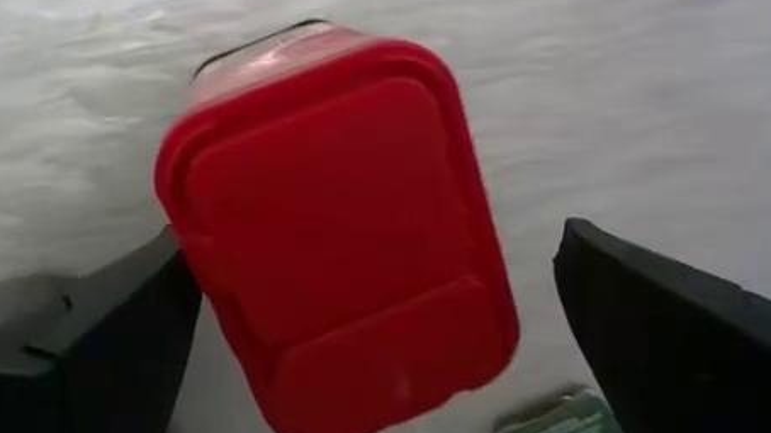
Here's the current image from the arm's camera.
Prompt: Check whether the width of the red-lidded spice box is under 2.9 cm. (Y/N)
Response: N

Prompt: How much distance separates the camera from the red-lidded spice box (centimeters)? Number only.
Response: 8.5

